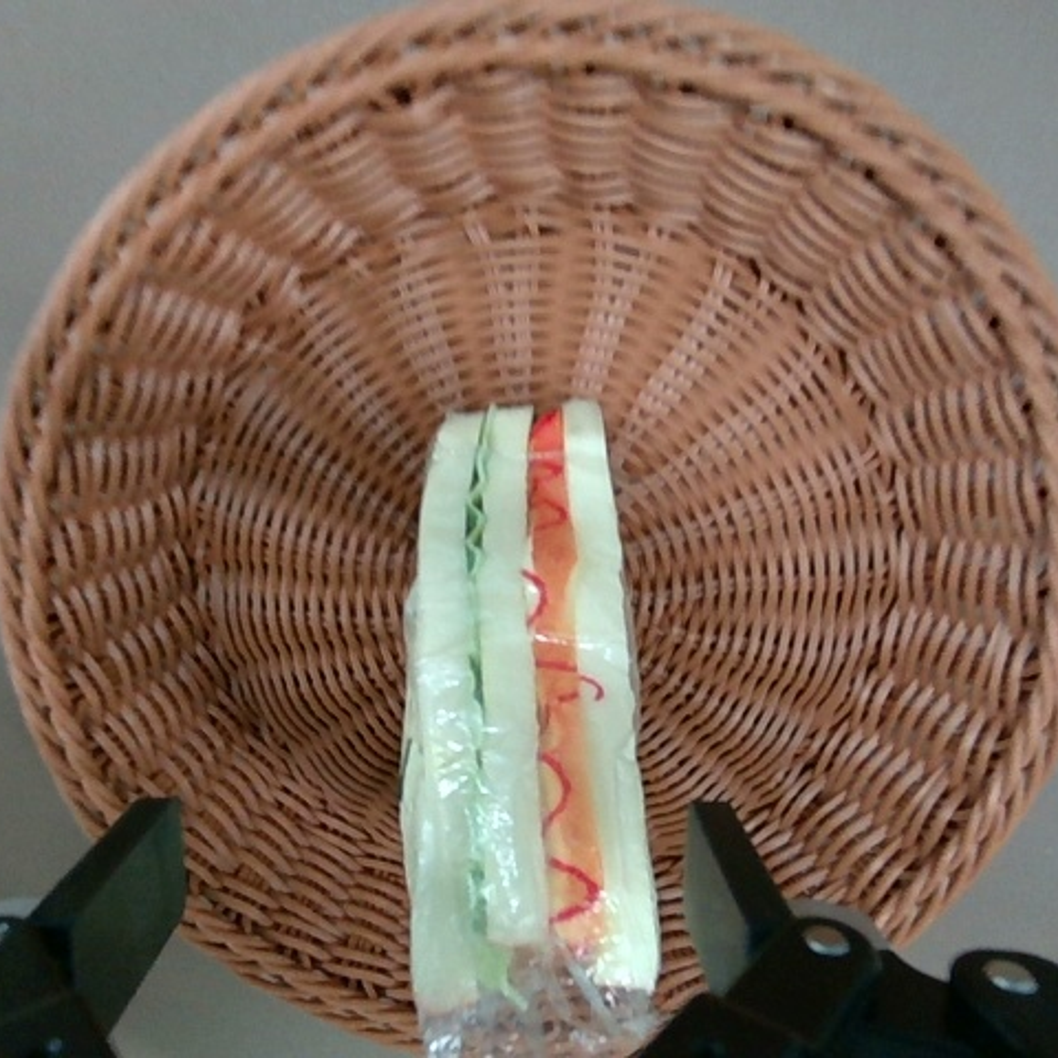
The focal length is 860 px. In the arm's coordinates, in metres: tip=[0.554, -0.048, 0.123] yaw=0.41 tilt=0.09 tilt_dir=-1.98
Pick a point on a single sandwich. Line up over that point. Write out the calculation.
Single sandwich: at (519, 726)
Going straight down, the gripper lands at: (449, 779)
Error right in the image ≈ 0.014 m
Error up in the image ≈ 0.007 m
Image right, in the arm's axes = (cos(yaw), sin(yaw)) = (cos(0.41), sin(0.41)) = (0.917, 0.399)
Image up, in the arm's axes = (-sin(yaw), cos(yaw)) = (-0.399, 0.917)
Move = error right × image right + error up × image up = 0.014 × (0.917, 0.399) + 0.007 × (-0.399, 0.917) = (0.010, 0.012) m
Target = tip + move = (0.554, -0.048) + (0.010, 0.012) = (0.564, -0.036) m
Distance to move = √(0.010² + 0.012²) = 0.016 m
Lined up already (within 0.02 m)? 0.016 < 0.02, so yes
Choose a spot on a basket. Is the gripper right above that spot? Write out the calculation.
Basket: at (232, 439)
Going straight down, the gripper lands at: (449, 779)
Error right in the image ≈ -0.078 m
Error up in the image ≈ 0.059 m
Image right, in the arm's axes = (cos(yaw), sin(yaw)) = (cos(0.41), sin(0.41)) = (0.917, 0.399)
Image up, in the arm's axes = (-sin(yaw), cos(yaw)) = (-0.399, 0.917)
Move = error right × image right + error up × image up = -0.078 × (0.917, 0.399) + 0.059 × (-0.399, 0.917) = (-0.095, 0.023) m
Target = tip + move = (0.554, -0.048) + (-0.095, 0.023) = (0.459, -0.025) m
Distance to move = √((-0.095)² + 0.023²) = 0.098 m
Lined up (within 0.02 m)? 0.098 ≥ 0.02, so no
